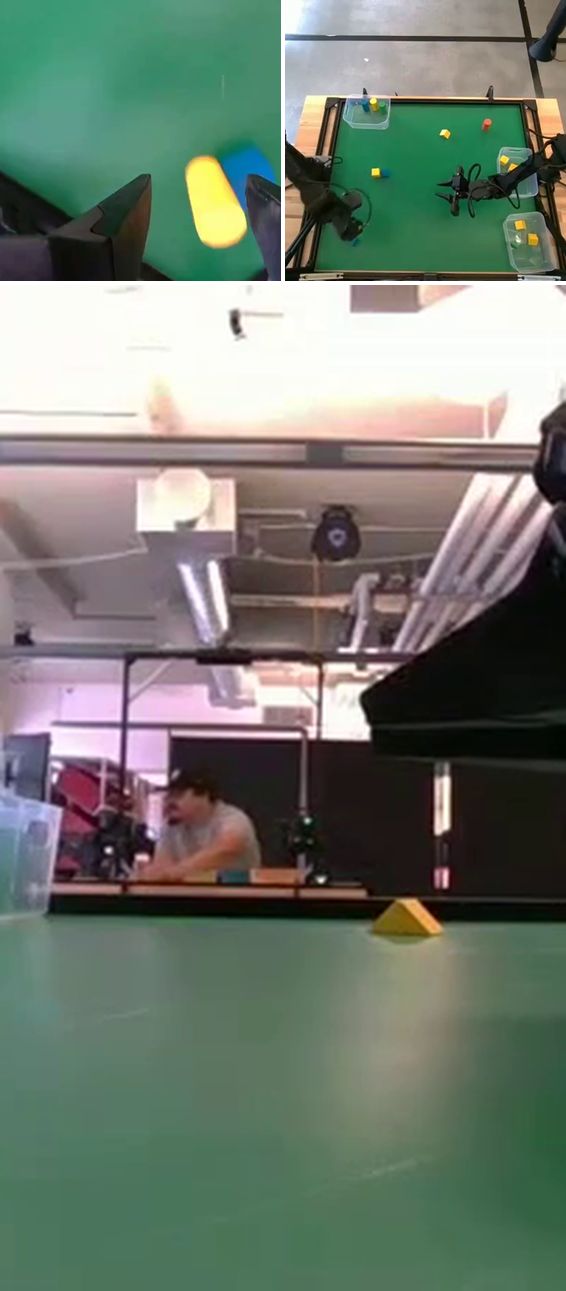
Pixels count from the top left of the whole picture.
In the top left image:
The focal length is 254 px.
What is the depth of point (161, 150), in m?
0.196
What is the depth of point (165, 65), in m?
0.171
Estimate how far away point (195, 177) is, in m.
0.175
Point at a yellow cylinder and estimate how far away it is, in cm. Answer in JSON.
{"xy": [215, 200], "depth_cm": 14.8}
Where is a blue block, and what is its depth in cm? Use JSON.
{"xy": [246, 167], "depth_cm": 18.2}
